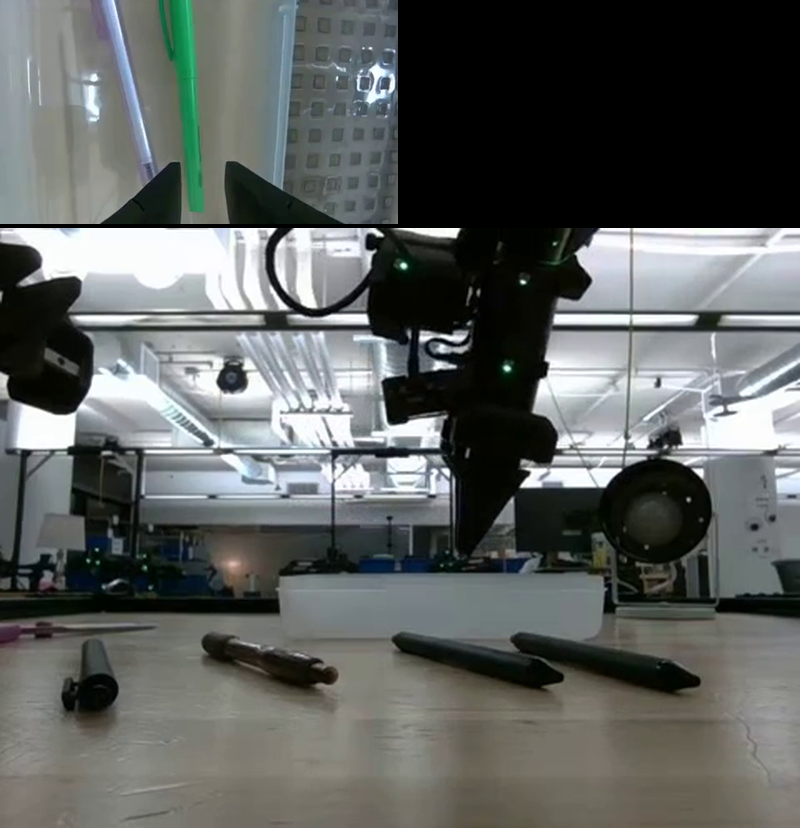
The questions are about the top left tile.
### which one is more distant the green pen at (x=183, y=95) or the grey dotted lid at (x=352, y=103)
the grey dotted lid

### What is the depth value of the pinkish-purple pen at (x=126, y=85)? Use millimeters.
about 156 mm

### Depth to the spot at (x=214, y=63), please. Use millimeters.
about 170 mm

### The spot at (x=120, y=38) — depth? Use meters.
about 0.151 m

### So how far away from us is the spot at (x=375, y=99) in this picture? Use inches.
about 7.9 in

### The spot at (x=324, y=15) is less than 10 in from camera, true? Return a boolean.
true

